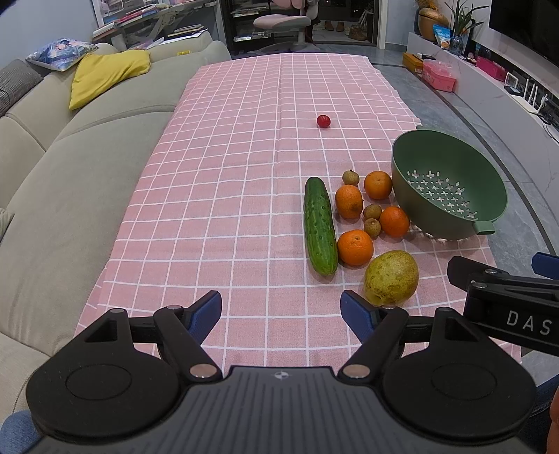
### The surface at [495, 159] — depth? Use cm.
The surface at [495, 159] sits about 105.0 centimetres away.

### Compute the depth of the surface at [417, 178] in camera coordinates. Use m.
Close to 0.410 metres.

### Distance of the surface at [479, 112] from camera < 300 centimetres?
yes

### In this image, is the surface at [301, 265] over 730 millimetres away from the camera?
no

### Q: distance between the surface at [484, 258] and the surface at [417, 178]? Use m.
The distance is about 0.183 metres.

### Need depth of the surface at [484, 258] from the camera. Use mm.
It's about 311 millimetres away.

